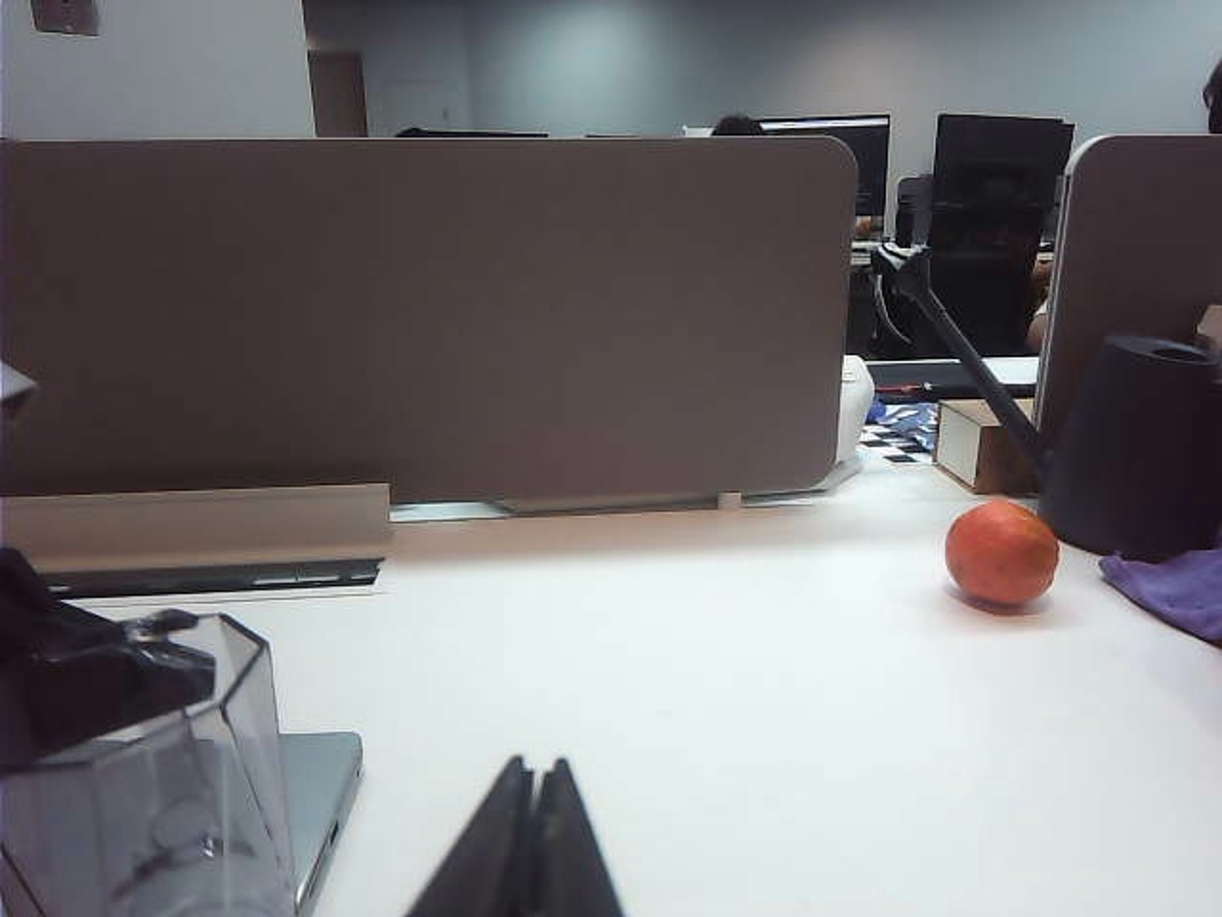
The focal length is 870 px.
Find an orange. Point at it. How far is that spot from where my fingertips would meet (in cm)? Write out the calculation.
Where the fingertips would meet: pixel (541, 793), depth: about 9.6 cm
Orange: pixel (999, 553), depth: about 62.3 cm
Ahead = object depth - fingertip depth = 62.3 - 9.6 = 52.7 cm
Right of the fingertips: about 27.9 cm
Down from the fingertips: about 3.3 cm
Total distance = sqrt(ahead^2 + right^2 + down^2) = sqrt(52.7^2 + 27.9^2 + 3.3^2) = 59.7 cm
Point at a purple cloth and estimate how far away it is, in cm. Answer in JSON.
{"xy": [1173, 583], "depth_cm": 65.7}
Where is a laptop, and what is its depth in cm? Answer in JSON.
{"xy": [321, 776], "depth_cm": 43.2}
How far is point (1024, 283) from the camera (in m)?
3.503
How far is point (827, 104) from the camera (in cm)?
479.3
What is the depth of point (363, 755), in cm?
48.1
